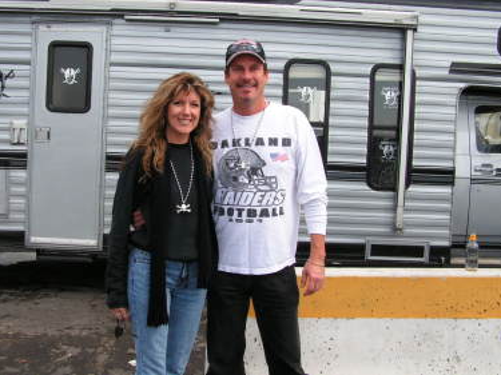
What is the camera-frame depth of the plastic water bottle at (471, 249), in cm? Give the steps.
Edge pixels: (472, 233), (471, 270)
Actual size across the view: about 22.6 cm
Size in the image = sqrt((472 - 471)^2 + (270 - 233)^2) = 37 px
Focal length: about 570 px
Depth = focal length * actual size / size in the image = 570 * 22.6 / 37 = 348.2 cm
